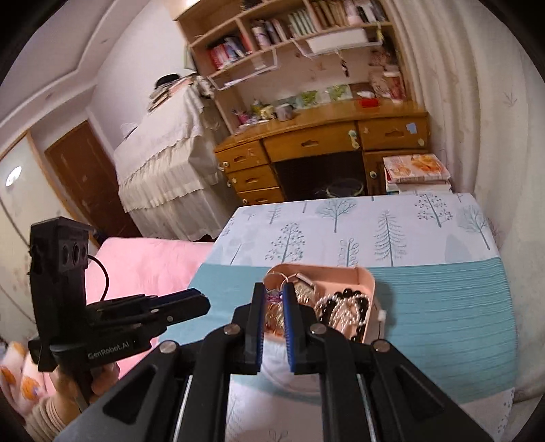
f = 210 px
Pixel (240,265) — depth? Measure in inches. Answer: Looks like 17.7 in.
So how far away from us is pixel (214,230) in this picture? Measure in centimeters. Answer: 158.5 cm or so.
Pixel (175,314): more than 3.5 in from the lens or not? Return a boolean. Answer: True
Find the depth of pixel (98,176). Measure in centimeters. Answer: I'd say 221.6 cm.
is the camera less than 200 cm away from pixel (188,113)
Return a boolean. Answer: True
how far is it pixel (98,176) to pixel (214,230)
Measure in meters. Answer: Approximately 2.421 m.
